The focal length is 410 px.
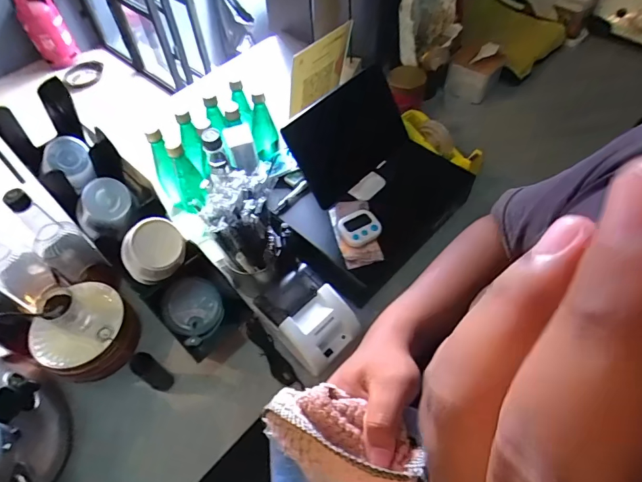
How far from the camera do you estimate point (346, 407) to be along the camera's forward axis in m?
0.303

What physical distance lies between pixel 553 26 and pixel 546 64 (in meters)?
0.206

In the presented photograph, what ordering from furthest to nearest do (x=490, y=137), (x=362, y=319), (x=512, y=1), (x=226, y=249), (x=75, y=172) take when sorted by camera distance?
(x=512, y=1) > (x=490, y=137) > (x=362, y=319) > (x=226, y=249) > (x=75, y=172)

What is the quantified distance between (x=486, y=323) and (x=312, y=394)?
0.237 meters

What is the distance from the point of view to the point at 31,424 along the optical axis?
614 millimetres

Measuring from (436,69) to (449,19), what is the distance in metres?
0.118

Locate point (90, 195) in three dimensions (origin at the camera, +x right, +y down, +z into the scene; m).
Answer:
(-0.305, -0.059, 0.535)

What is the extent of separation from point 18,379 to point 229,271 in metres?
0.346

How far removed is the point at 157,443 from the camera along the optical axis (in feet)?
2.132

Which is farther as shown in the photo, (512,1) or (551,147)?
(512,1)

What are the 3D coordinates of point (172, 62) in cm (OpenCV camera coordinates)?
(-84.6, -101.1, 231.5)

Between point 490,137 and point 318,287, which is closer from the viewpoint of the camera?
point 318,287

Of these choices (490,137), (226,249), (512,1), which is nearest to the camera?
(226,249)

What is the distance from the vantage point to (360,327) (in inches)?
27.75

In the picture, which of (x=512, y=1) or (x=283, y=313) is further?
(x=512, y=1)

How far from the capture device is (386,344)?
0.343 metres

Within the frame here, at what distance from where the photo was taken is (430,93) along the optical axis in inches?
40.60

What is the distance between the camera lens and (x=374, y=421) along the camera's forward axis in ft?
0.934

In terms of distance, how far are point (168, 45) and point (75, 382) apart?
2.064 meters

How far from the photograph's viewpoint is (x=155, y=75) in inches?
99.14

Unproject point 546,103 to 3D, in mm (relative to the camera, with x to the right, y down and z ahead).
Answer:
(593, -361, 1112)

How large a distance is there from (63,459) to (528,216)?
0.726 metres

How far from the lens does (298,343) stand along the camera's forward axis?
2.148ft
